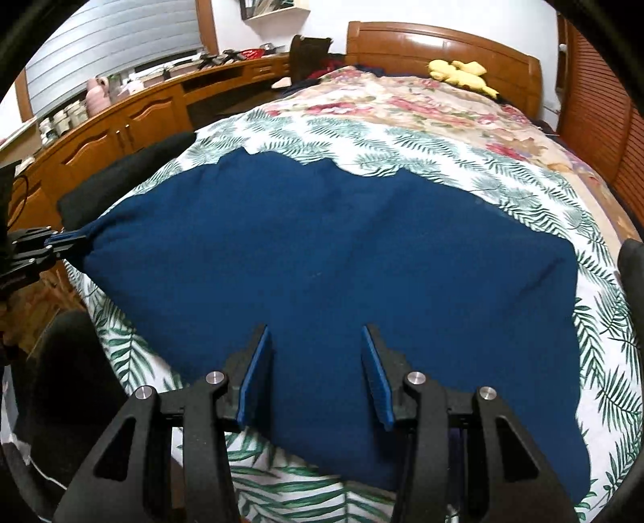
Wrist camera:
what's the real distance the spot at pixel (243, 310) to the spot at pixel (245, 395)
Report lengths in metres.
0.089
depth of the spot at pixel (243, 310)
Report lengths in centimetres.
15.5
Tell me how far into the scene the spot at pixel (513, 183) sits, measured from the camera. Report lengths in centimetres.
33.5
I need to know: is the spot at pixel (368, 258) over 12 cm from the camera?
Yes
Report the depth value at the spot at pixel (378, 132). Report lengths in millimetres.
492
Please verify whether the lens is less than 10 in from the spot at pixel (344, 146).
No
